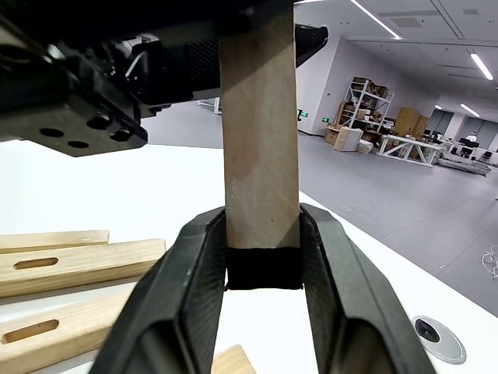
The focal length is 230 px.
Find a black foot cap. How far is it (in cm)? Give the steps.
Pixel: (265, 269)
Edges: (264, 249), (264, 288)
Size in pixels = 288 − 249 = 39 px
Physical size ≈ 1.5 cm
Distance = focal length × physical size / size in pixels = 230 × 1.5 / 39 = 8.8 cm
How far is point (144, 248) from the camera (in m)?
0.27
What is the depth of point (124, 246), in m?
0.27
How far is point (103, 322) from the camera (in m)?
0.19
